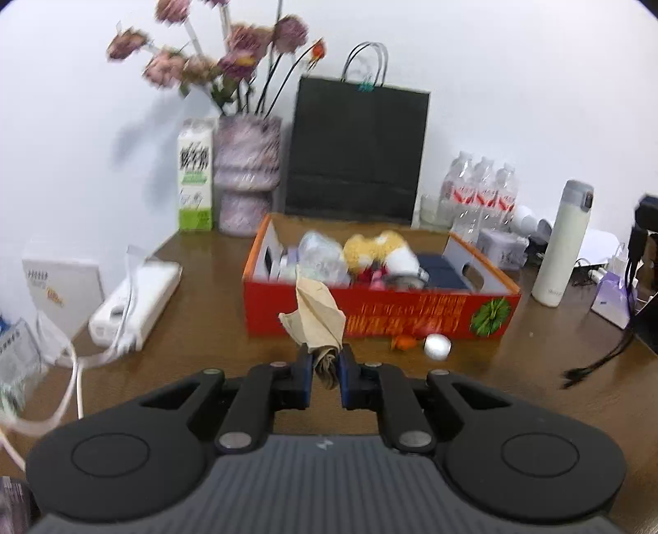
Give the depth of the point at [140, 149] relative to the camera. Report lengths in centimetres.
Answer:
approximately 61 cm
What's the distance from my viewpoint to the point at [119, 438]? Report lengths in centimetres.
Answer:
approximately 5 cm
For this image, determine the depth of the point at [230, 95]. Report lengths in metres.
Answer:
approximately 0.48 m
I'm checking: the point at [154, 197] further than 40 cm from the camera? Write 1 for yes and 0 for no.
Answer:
1
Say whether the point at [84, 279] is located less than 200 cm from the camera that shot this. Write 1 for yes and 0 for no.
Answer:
1
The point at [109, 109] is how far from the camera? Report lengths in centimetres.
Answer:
approximately 55 cm
